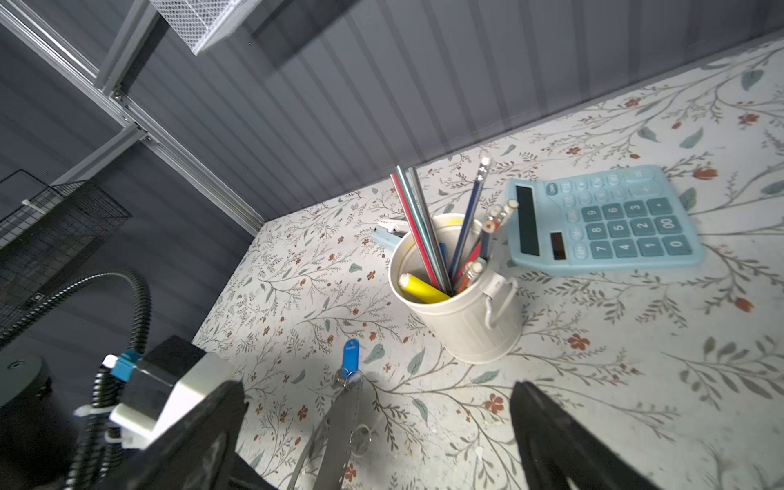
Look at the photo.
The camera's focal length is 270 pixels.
(1) Forward distance along the approach axis, fingertips to the pale blue calculator seen at <608, 220> in cm?
Solution: 18.6
(2) Q: lateral offset of the pale blue calculator seen at <608, 220> from the end effector's fingertips. Measure in cm.
Solution: 23.2 right
(3) Is the blue tag seen at <352, 346> beyond where the jaws end up after a 29 centimeters advance along their pointing direction? True or false?
Solution: false
